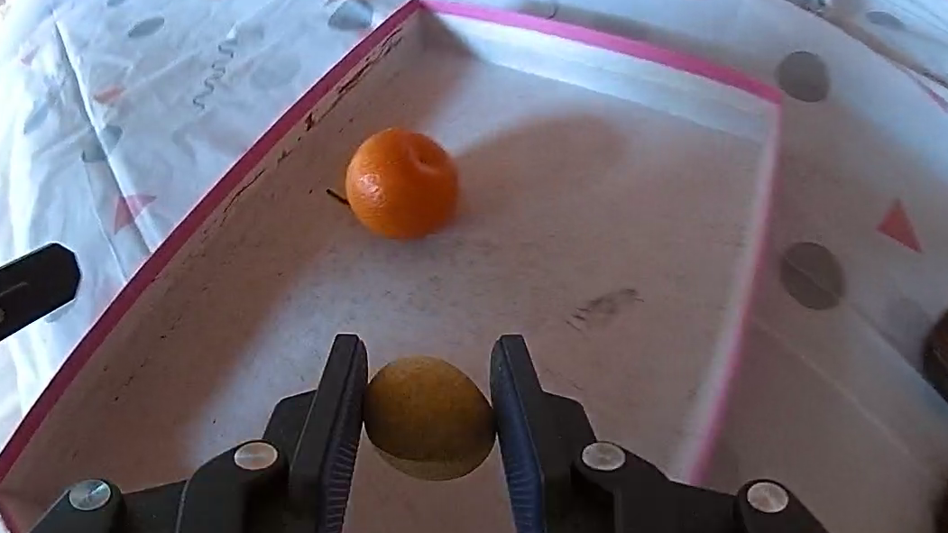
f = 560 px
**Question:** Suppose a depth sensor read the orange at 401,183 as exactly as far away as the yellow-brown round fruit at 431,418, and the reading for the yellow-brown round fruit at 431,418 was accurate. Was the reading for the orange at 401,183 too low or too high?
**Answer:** Too low

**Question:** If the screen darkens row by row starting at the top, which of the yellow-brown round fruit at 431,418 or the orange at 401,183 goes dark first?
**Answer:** The orange

